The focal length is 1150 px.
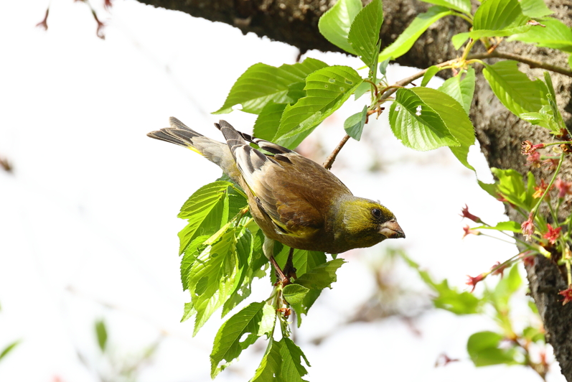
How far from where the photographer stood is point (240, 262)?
386 centimetres

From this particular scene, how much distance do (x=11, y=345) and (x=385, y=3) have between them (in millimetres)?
2596

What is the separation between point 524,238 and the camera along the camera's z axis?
4.52 m

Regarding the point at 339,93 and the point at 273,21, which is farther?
the point at 273,21

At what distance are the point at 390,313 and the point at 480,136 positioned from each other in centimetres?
678

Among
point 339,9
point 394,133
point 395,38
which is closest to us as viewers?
point 394,133

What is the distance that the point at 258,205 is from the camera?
445 cm

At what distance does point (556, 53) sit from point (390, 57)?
1.06 meters

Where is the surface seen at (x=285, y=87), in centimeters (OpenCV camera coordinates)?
(0, -38, 419)

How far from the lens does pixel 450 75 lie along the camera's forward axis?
5685 millimetres

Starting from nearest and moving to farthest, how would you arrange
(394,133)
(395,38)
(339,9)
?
(394,133), (339,9), (395,38)

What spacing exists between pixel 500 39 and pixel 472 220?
2.51ft

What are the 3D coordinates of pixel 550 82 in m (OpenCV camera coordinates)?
(0.82, -0.34, 3.62)

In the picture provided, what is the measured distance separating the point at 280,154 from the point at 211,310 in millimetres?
1555

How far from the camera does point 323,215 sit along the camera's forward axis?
189 inches

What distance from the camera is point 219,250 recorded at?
376 centimetres

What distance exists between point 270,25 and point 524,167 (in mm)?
2035

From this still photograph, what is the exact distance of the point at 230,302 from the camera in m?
4.03

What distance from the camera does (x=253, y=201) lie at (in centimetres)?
433

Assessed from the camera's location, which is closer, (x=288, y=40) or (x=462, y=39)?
(x=462, y=39)

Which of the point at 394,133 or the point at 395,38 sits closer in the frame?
the point at 394,133

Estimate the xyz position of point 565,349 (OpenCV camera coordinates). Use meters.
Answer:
(1.09, 0.62, 4.53)

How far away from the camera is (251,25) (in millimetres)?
6585
